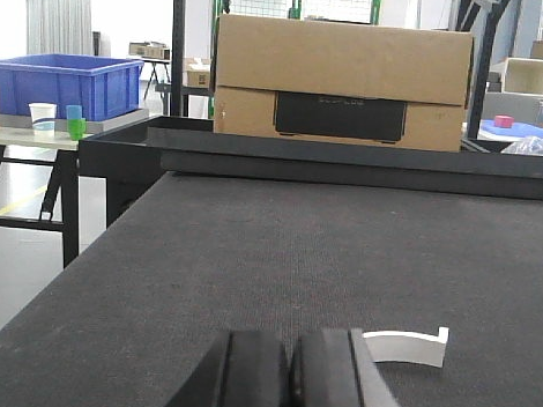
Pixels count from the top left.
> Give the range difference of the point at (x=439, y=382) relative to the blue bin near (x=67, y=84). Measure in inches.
Roughly -43.1 inches
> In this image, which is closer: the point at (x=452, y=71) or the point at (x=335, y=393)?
The point at (x=335, y=393)
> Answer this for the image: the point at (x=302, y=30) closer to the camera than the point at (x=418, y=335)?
No
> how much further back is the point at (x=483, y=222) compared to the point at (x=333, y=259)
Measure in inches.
Roughly 7.7 inches
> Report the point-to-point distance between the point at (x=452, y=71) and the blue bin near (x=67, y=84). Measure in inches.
Roughly 39.9 inches
